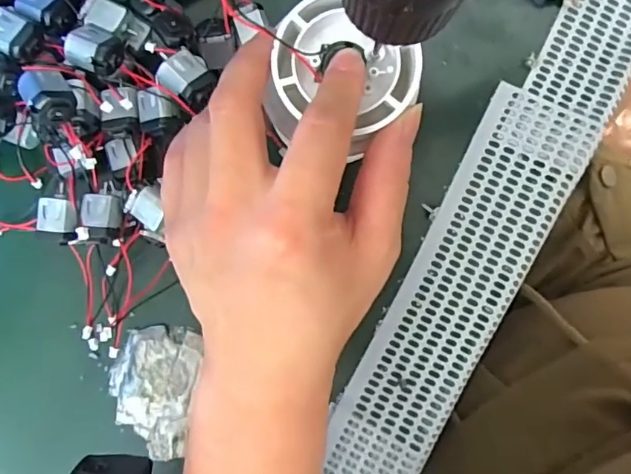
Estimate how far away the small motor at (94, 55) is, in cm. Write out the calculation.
Edges: (64, 38), (123, 63)
Real size ≈ 2.9 cm
Size in pixels = √((123 − 64)² + (63 − 38)²) = 64 px
Focal length ≈ 530 px
Distance = focal length × real size / size in pixels = 530 × 2.9 / 64 = 24.0 cm
